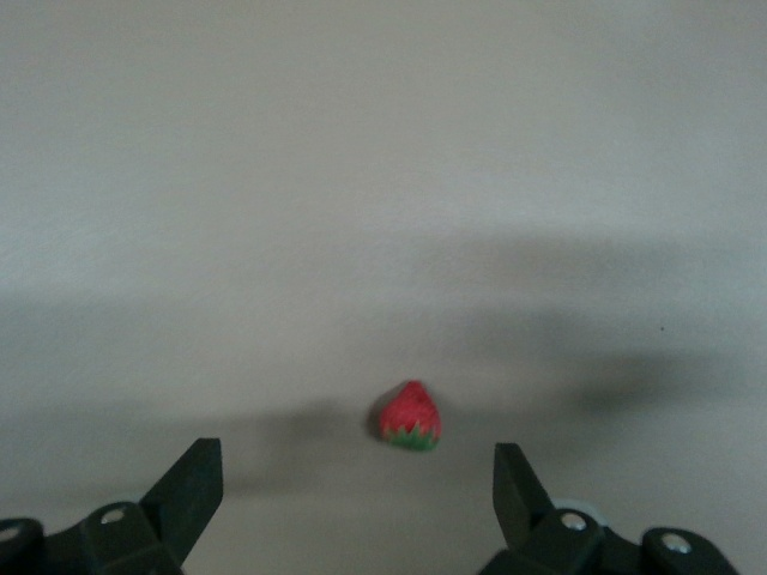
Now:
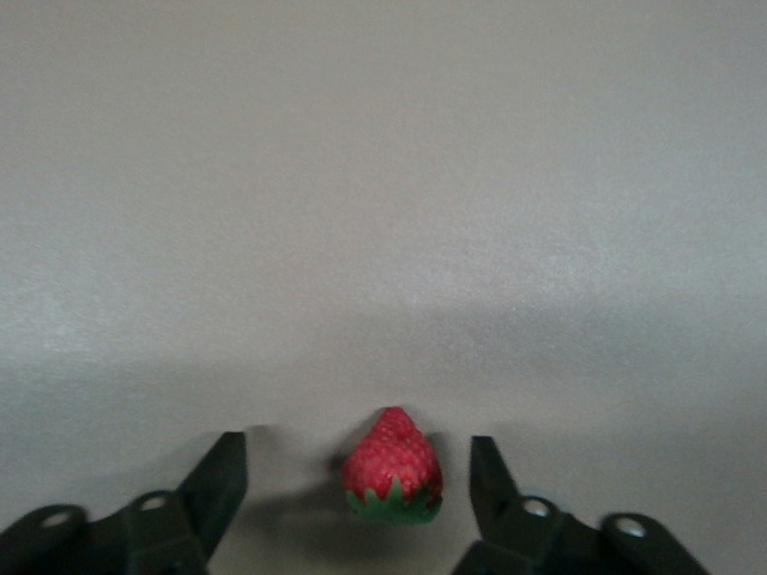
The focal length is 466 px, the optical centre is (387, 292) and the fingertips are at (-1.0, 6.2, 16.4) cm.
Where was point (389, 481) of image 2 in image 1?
[413, 424]
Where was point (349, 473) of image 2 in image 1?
[385, 418]
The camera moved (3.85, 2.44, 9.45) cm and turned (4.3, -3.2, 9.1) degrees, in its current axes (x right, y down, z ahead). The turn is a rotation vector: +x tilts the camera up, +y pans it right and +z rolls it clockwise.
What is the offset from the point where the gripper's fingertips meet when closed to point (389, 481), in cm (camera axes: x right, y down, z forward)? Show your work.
Same point in image 1: (413, 424)
Lens distortion: small
With the camera's turn undone = (413, 424) rotated by (-4.3, 3.2, -9.1) degrees = (464, 455)
Shift in x = 464 - 389 = 75 px
Pixels from centre = 464 - 387 = 77 px
Depth = (focal length · move right - pixels from centre · move ahead) / shift = (466 · 3.85 - 77 · 9.45) / 75 = (1794.1 - 727.65) / 75 = 1066.45 / 75 = 14.2 cm
Right of the camera = (x - centre x) · depth / focal length = (389 - 387) · 14.2 / 466 = 0.1 cm
Down from the camera = (y - centre y) · depth / focal length = (481 - 292) · 14.2 / 466 = 5.8 cm
Offset = (right, down, depth) - fingertips = (0.1, 5.8, 14.2) - (-1.0, 6.2, 16.4) = (1.1, -0.4, -2.2) cm
Would closing now pinch that exact spot? yes
